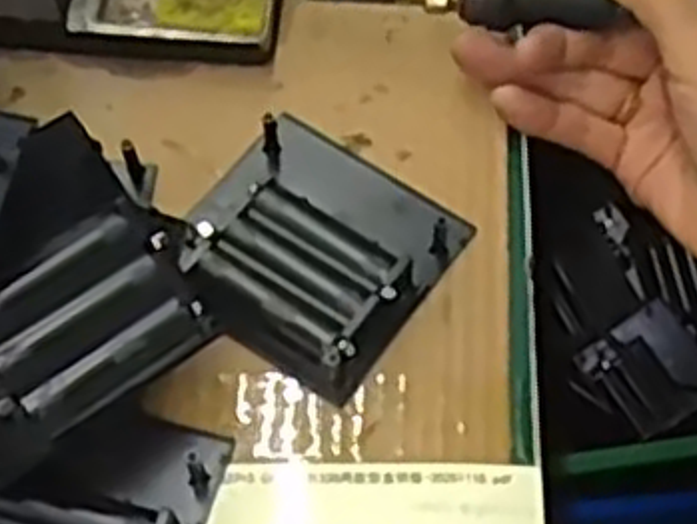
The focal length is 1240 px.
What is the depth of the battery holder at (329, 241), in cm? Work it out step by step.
Opposite edges: (218, 180), (405, 324)
Physical size ≈ 7.6 cm
Size in pixels = √((405 − 218)² + (324 − 180)²) = 236 px
Distance from the camera = focal length × physical size / size in pixels = 1240 × 7.6 / 236 = 39.9 cm
